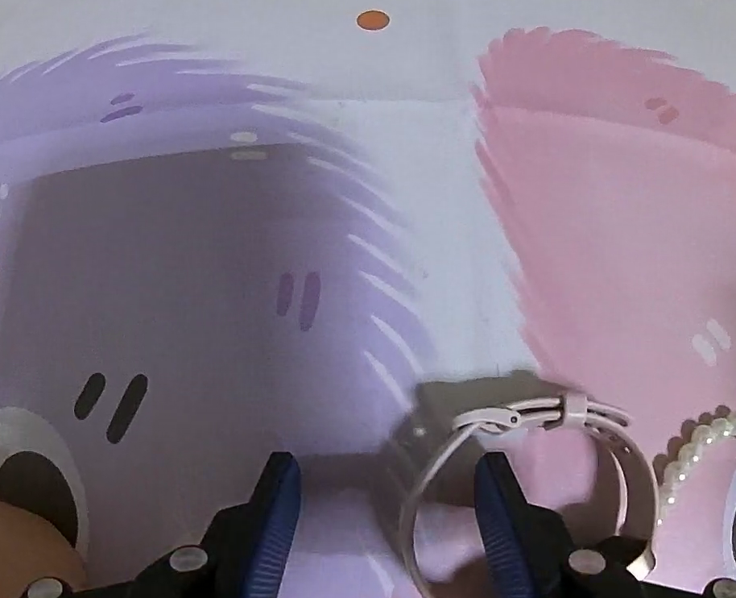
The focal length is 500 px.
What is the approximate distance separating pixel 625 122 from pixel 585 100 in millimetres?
17

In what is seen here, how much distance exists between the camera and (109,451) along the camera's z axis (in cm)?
12.9

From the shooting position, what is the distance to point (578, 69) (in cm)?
16.4

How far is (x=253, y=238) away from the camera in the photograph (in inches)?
5.76

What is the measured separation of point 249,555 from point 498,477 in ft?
0.182

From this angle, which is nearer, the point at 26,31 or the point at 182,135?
the point at 182,135

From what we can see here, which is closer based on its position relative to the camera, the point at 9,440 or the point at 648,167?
the point at 9,440

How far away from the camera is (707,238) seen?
0.143 metres

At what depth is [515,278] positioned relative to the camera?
14.0 cm

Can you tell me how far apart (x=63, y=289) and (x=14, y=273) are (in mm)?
27

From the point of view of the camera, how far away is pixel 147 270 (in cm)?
14.5

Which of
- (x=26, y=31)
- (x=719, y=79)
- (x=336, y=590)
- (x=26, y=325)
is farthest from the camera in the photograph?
(x=26, y=31)

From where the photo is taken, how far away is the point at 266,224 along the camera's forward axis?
0.484ft

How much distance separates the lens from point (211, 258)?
0.476 ft

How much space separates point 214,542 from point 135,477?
6.3 centimetres

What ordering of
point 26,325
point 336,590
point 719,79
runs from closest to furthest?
1. point 336,590
2. point 26,325
3. point 719,79

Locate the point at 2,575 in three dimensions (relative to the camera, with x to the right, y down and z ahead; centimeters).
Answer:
(-9.1, 6.5, 8.3)

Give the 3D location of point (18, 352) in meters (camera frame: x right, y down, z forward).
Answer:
(-0.120, 0.015, 0.139)

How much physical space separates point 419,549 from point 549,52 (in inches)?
7.03

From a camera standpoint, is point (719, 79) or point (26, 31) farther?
point (26, 31)

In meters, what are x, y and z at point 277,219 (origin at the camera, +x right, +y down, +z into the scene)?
(-0.027, -0.024, 0.148)

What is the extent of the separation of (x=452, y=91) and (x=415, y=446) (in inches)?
4.64

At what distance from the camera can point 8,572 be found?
0.085 m
